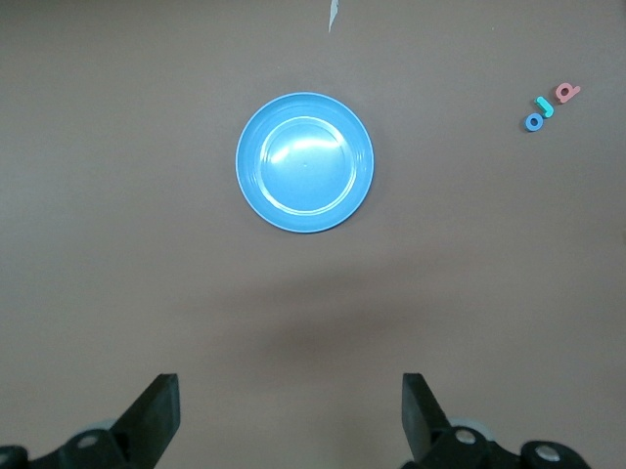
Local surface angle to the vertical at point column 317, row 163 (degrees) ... 89
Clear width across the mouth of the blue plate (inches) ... 7.3
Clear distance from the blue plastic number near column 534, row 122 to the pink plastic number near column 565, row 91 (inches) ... 1.3
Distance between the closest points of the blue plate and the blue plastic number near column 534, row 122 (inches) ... 8.9
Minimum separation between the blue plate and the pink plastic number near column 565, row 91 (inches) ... 10.8
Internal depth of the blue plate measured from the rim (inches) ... 0.6
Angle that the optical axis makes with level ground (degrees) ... 84
